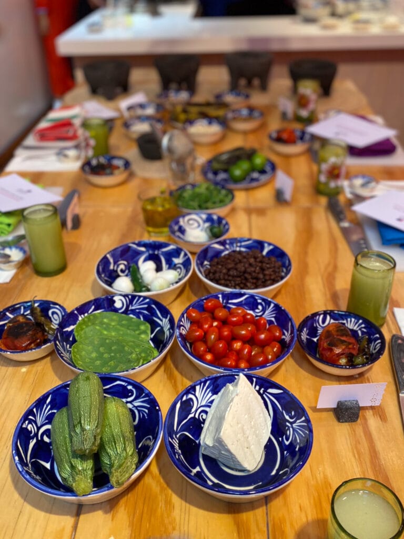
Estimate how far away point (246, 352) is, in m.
1.141
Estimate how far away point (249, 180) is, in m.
2.137
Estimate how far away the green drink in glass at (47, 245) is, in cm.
151.7
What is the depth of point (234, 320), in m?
1.221
